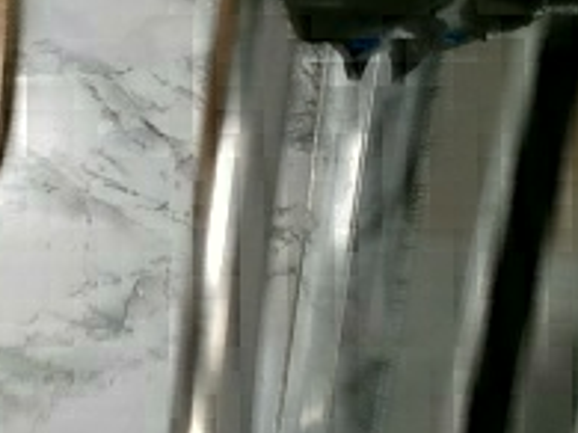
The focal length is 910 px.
1. Camera distance of point (300, 167)?
A: 8.0 in B: 14.3 in C: 25.4 in
B
2. what depth is point (149, 215) at
A: 15.4 in B: 29.7 in C: 109.7 in D: 57.1 in
A
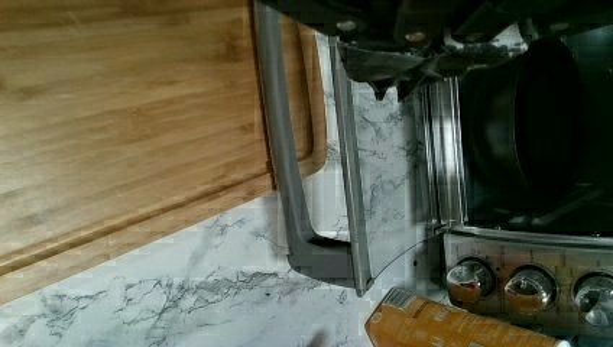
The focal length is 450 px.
3. Camera distance of point (417, 110)?
A: 17.9 in B: 51.2 in C: 30.3 in
A
4. what depth is point (197, 242) at
A: 12.6 in B: 26.6 in C: 56.2 in D: 118.7 in
A
